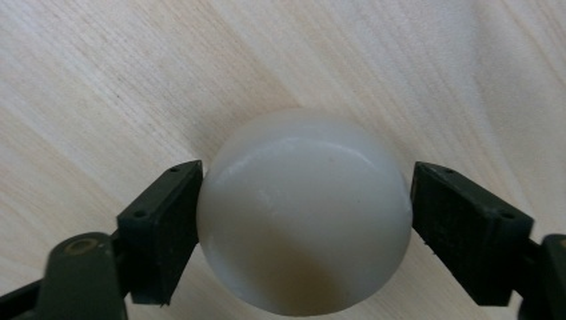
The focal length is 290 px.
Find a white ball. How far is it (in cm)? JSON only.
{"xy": [305, 214], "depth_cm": 7.5}
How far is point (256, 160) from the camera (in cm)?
7.4
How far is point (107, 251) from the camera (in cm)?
6.1
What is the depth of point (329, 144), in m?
0.073
